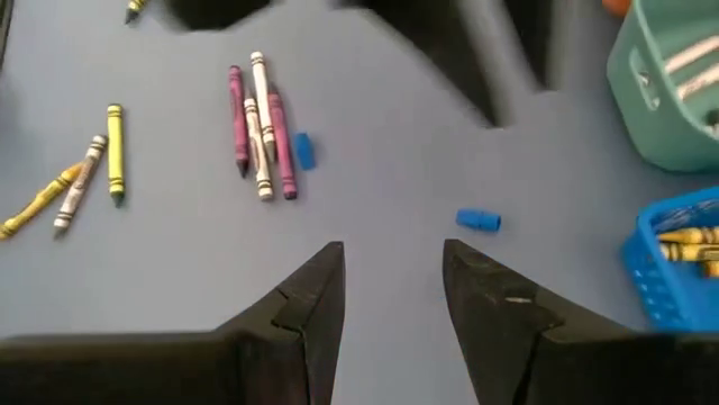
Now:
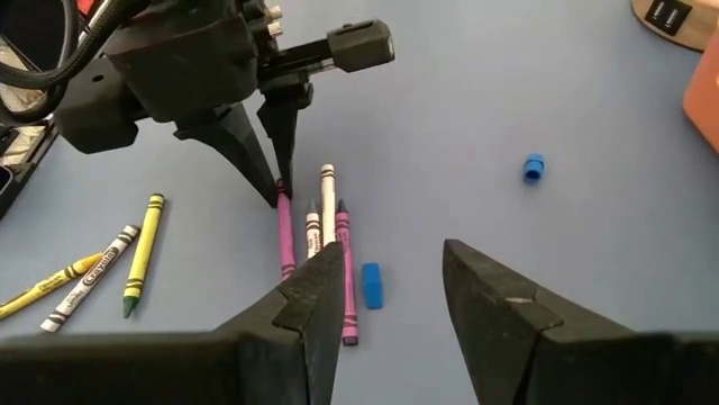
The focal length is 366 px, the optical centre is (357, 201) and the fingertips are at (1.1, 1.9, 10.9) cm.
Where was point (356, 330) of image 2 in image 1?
[294, 187]
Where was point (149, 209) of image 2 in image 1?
[110, 118]
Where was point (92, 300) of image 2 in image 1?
[87, 201]
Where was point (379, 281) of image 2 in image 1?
[309, 147]
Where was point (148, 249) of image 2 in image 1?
[119, 152]
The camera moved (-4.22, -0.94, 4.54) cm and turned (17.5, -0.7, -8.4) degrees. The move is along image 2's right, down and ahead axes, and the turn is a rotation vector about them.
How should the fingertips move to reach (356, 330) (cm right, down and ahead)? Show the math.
In image 1: (294, 187)
Lens distortion: small
Without the rotation = (294, 187) rotated by (-17.5, 0.7, 8.4) degrees = (291, 291)
Disparity in x = 291 - 356 = -65 px
Pixels from centre = 291 - 357 = -66 px
Depth = (focal length * move right - pixels from centre * move ahead) / disparity = (366 * (-4.22) - (-66) * 4.54) / (-65) = (-1544.52 - (-299.64)) / (-65) = -1244.88 / (-65) = 19.2 cm
Right of the camera = (x - centre x) * depth / focal length = (356 - 357) * 19.2 / 366 = -0.1 cm
Down from the camera = (y - centre y) * depth / focal length = (330 - 201) * 19.2 / 366 = 6.8 cm
Offset = (right, down, depth) - fingertips = (-0.1, 6.8, 19.2) - (1.1, 1.9, 10.9) = (-1.2, 4.9, 8.3) cm
Between the fingers? no
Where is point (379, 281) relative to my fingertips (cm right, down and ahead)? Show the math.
In image 1: (309, 147)
Lens distortion: small
Without the rotation = (309, 147) rotated by (-17.5, 0.7, 8.4) degrees = (314, 253)
Disparity in x = 314 - 379 = -65 px
Pixels from centre = 314 - 357 = -43 px
Depth = (focal length * move right - pixels from centre * move ahead) / disparity = (366 * (-4.22) - (-43) * 4.54) / (-65) = (-1544.52 - (-195.22)) / (-65) = -1349.3 / (-65) = 20.8 cm
Right of the camera = (x - centre x) * depth / focal length = (379 - 357) * 20.8 / 366 = 1.3 cm
Down from the camera = (y - centre y) * depth / focal length = (281 - 201) * 20.8 / 366 = 4.5 cm
Offset = (right, down, depth) - fingertips = (1.3, 4.5, 20.8) - (1.1, 1.9, 10.9) = (0.2, 2.6, 9.9) cm
Between the fingers? no
